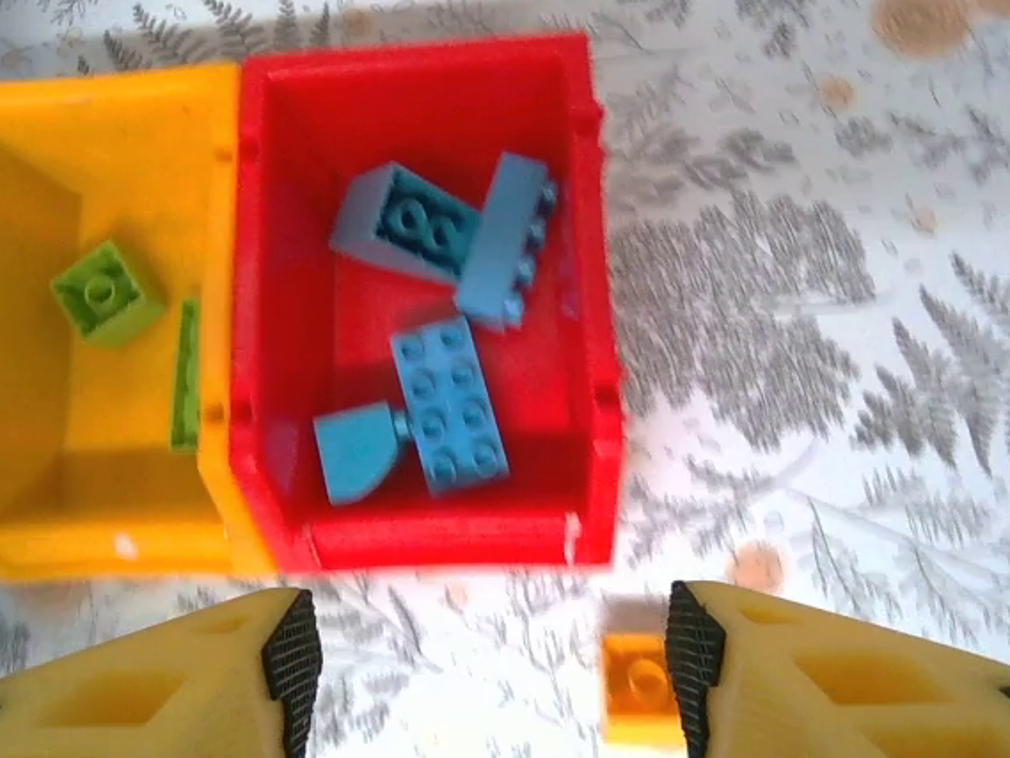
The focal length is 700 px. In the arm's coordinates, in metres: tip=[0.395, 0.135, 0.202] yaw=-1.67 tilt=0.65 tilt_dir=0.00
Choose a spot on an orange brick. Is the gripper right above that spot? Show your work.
Orange brick: pixel (639, 687)
Spot straight below the gripper: (522, 545)
Gap right in the image ≈ 0.039 m
Gap up in the image ≈ -0.050 m
Image right, in the arm's axes = (cos(yaw), sin(yaw)) = (cos(-1.67), sin(-1.67)) = (-0.099, -0.995)
Image up, in the arm's axes = (-sin(yaw), cos(yaw)) = (0.995, -0.099)
Move = gap right × image right + gap up × image up = 0.039 × (-0.099, -0.995) + (-0.050) × (0.995, -0.099) = (-0.054, -0.034) m
New position = tip + move = (0.395, 0.135) + (-0.054, -0.034) = (0.341, 0.101) m
Distance to move = √((-0.054)² + (-0.034)²) = 0.064 m
Lined up (within 0.02 m)? 0.064 ≥ 0.02, so no
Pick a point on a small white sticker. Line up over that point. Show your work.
Small white sticker: pixel (125, 545)
Spot straight below the gripper: (522, 545)
Gap right in the image ≈ -0.145 m
Gap up in the image ≈ 0.002 m
Image right, in the arm's axes = (cos(yaw), sin(yaw)) = (cos(-1.67), sin(-1.67)) = (-0.099, -0.995)
Image up, in the arm's axes = (-sin(yaw), cos(yaw)) = (0.995, -0.099)
Move = gap right × image right + gap up × image up = -0.145 × (-0.099, -0.995) + 0.002 × (0.995, -0.099) = (0.016, 0.144) m
New position = tip + move = (0.395, 0.135) + (0.016, 0.144) = (0.411, 0.279) m
Distance to move = √(0.016² + 0.144²) = 0.145 m
Lined up already (within 0.02 m)? 0.145 ≥ 0.02, so no
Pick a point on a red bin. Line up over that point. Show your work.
Red bin: pixel (426, 540)
Spot straight below the gripper: (522, 545)
Gap right in the image ≈ -0.033 m
Gap up in the image ≈ 0.002 m
Image right, in the arm's axes = (cos(yaw), sin(yaw)) = (cos(-1.67), sin(-1.67)) = (-0.099, -0.995)
Image up, in the arm's axes = (-sin(yaw), cos(yaw)) = (0.995, -0.099)
Move = gap right × image right + gap up × image up = -0.033 × (-0.099, -0.995) + 0.002 × (0.995, -0.099) = (0.005, 0.033) m
New position = tip + move = (0.395, 0.135) + (0.005, 0.033) = (0.400, 0.168) m
Distance to move = √(0.005² + 0.033²) = 0.033 m
Lined up already (within 0.02 m)? 0.033 ≥ 0.02, so no
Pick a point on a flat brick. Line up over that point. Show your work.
Flat brick: pixel (444, 403)
Spot straight below the gripper: (522, 545)
Gap right in the image ≈ -0.028 m
Gap up in the image ≈ 0.051 m
Image right, in the arm's axes = (cos(yaw), sin(yaw)) = (cos(-1.67), sin(-1.67)) = (-0.099, -0.995)
Image up, in the arm's axes = (-sin(yaw), cos(yaw)) = (0.995, -0.099)
Move = gap right × image right + gap up × image up = -0.028 × (-0.099, -0.995) + 0.051 × (0.995, -0.099) = (0.054, 0.023) m
New position = tip + move = (0.395, 0.135) + (0.054, 0.023) = (0.449, 0.158) m
Distance to move = √(0.054² + 0.023²) = 0.059 m
Lined up already (within 0.02 m)? 0.059 ≥ 0.02, so no
